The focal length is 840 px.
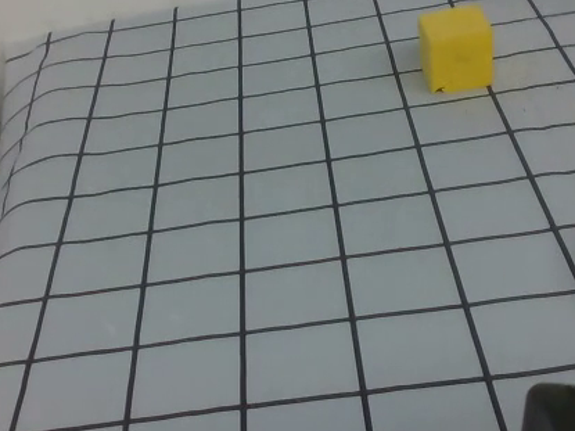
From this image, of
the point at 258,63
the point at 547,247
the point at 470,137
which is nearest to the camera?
the point at 547,247

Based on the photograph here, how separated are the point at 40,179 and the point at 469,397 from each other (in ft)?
0.926

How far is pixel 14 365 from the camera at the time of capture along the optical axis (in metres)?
0.370

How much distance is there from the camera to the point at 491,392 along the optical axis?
0.321m

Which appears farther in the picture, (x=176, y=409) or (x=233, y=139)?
(x=233, y=139)

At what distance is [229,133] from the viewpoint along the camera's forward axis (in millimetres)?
494

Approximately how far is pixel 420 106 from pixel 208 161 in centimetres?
12.5

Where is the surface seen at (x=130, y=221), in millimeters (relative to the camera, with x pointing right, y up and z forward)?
(-82, -3, 440)

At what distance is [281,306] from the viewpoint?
0.374 meters

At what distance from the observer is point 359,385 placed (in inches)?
13.10

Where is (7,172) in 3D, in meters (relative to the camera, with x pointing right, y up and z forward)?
(-0.169, 0.026, 0.508)

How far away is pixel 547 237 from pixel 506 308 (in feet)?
0.162

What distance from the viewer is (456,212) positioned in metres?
0.407

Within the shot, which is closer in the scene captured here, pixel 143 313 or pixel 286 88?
pixel 143 313

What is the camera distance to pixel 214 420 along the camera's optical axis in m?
0.329

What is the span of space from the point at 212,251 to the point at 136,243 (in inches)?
1.66

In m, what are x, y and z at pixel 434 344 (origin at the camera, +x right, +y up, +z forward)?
(0.060, -0.052, 0.344)

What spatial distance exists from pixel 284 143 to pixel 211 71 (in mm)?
108

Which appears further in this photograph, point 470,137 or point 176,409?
point 470,137

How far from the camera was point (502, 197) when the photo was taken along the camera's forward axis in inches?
16.17

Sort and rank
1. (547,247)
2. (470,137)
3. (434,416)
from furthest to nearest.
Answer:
(470,137) → (547,247) → (434,416)

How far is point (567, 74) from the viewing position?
1.604 feet

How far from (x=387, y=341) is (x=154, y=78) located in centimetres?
28.8
